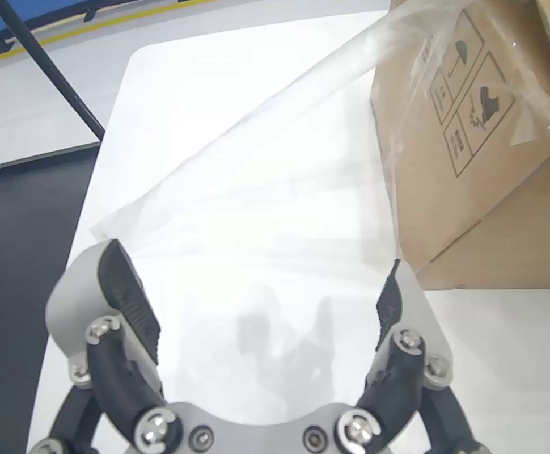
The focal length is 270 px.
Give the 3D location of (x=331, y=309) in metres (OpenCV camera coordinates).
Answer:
(0.047, 0.067, 0.221)

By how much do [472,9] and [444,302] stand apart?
190 millimetres

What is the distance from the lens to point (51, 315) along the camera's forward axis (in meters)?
0.069

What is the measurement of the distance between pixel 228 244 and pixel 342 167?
14.2 cm

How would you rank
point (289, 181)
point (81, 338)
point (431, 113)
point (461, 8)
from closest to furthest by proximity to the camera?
point (81, 338) < point (461, 8) < point (431, 113) < point (289, 181)

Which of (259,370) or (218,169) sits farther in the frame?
(218,169)

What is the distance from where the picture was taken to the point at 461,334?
0.664ft

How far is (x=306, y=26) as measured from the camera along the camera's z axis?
424 millimetres

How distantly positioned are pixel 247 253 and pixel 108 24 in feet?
7.200

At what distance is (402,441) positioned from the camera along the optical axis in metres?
0.170

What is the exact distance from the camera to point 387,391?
2.64 inches

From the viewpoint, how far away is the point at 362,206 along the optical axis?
265 millimetres

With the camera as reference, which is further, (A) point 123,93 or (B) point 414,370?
(A) point 123,93

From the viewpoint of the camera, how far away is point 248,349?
0.209 metres

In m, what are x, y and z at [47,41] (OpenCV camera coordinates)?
(-1.471, -1.205, 1.651)

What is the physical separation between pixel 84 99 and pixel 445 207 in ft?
5.432

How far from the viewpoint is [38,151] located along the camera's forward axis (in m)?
1.134

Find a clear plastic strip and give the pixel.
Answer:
(286, 135)
